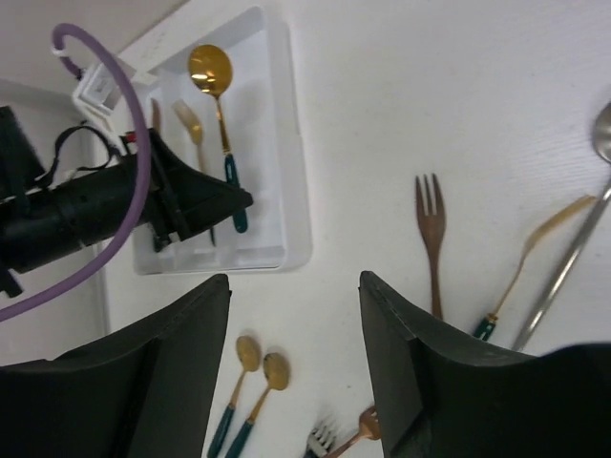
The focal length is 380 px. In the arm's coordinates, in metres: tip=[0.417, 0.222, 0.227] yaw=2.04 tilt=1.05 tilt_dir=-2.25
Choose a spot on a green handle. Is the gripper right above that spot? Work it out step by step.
Green handle: at (485, 328)
Where the gripper would land: (443, 260)
Error right in the image ≈ 0.031 m
Error up in the image ≈ -0.052 m
Image right, in the arm's axes = (cos(yaw), sin(yaw)) = (cos(2.04), sin(2.04)) = (-0.452, 0.892)
Image up, in the arm's axes = (-sin(yaw), cos(yaw)) = (-0.892, -0.452)
Move = error right × image right + error up × image up = 0.031 × (-0.452, 0.892) + (-0.052) × (-0.892, -0.452) = (0.032, 0.051) m
New position = tip + move = (0.417, 0.222) + (0.032, 0.051) = (0.449, 0.273) m
Distance to move = √(0.032² + 0.051²) = 0.060 m
Lined up (within 0.02 m)? 0.060 ≥ 0.02, so no
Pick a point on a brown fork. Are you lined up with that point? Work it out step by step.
Brown fork: at (431, 229)
Where the gripper would land: (443, 260)
Error right in the image ≈ -0.009 m
Error up in the image ≈ 0.026 m
Image right, in the arm's axes = (cos(yaw), sin(yaw)) = (cos(2.04), sin(2.04)) = (-0.452, 0.892)
Image up, in the arm's axes = (-sin(yaw), cos(yaw)) = (-0.892, -0.452)
Move = error right × image right + error up × image up = -0.009 × (-0.452, 0.892) + 0.026 × (-0.892, -0.452) = (-0.019, -0.020) m
New position = tip + move = (0.417, 0.222) + (-0.019, -0.020) = (0.398, 0.202) m
Distance to move = √((-0.019)² + (-0.020)²) = 0.028 m
Lined up (within 0.02 m)? 0.028 ≥ 0.02, so no
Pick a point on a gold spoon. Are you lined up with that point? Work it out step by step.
Gold spoon: at (211, 70)
Where the gripper would land: (443, 260)
Error right in the image ≈ -0.170 m
Error up in the image ≈ 0.173 m
Image right, in the arm's axes = (cos(yaw), sin(yaw)) = (cos(2.04), sin(2.04)) = (-0.452, 0.892)
Image up, in the arm's axes = (-sin(yaw), cos(yaw)) = (-0.892, -0.452)
Move = error right × image right + error up × image up = -0.170 × (-0.452, 0.892) + 0.173 × (-0.892, -0.452) = (-0.077, -0.230) m
New position = tip + move = (0.417, 0.222) + (-0.077, -0.230) = (0.340, -0.008) m
Distance to move = √((-0.077)² + (-0.230)²) = 0.243 m
Lined up (within 0.02 m)? 0.243 ≥ 0.02, so no
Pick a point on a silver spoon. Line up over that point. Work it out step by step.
Silver spoon: at (573, 259)
Where the gripper would land: (443, 260)
Error right in the image ≈ 0.089 m
Error up in the image ≈ 0.002 m
Image right, in the arm's axes = (cos(yaw), sin(yaw)) = (cos(2.04), sin(2.04)) = (-0.452, 0.892)
Image up, in the arm's axes = (-sin(yaw), cos(yaw)) = (-0.892, -0.452)
Move = error right × image right + error up × image up = 0.089 × (-0.452, 0.892) + 0.002 × (-0.892, -0.452) = (-0.042, 0.078) m
New position = tip + move = (0.417, 0.222) + (-0.042, 0.078) = (0.375, 0.300) m
Distance to move = √((-0.042)² + 0.078²) = 0.089 m
Lined up to begin with (within 0.02 m)? 0.089 ≥ 0.02, so no
